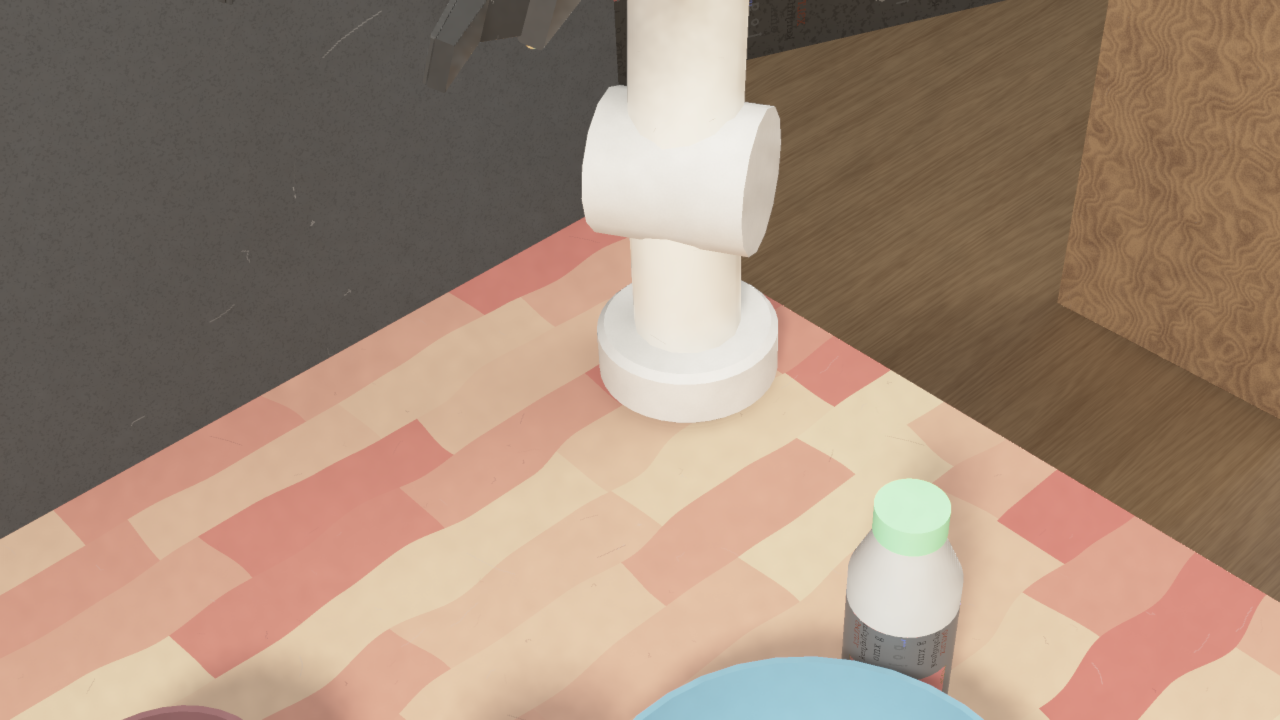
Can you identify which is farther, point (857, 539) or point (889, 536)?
point (857, 539)

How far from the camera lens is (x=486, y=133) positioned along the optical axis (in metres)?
0.898

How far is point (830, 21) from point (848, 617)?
8.283ft

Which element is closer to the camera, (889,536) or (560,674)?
(889,536)

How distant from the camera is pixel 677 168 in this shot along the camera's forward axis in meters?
0.753

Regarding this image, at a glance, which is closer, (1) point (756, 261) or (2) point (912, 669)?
(2) point (912, 669)

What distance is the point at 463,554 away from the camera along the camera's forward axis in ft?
2.540

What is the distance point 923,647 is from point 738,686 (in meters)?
0.077

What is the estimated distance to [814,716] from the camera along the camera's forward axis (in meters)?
0.644

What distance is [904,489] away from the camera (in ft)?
2.028

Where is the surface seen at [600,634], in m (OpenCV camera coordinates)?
(-0.019, 0.129, 0.732)

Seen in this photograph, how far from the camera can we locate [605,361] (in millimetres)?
845

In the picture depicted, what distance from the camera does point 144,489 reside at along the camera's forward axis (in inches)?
32.22

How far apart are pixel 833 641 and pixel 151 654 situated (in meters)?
0.320

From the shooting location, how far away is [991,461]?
80.9cm

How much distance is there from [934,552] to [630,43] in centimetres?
28.8

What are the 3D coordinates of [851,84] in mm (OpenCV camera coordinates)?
(398, -518, 2934)
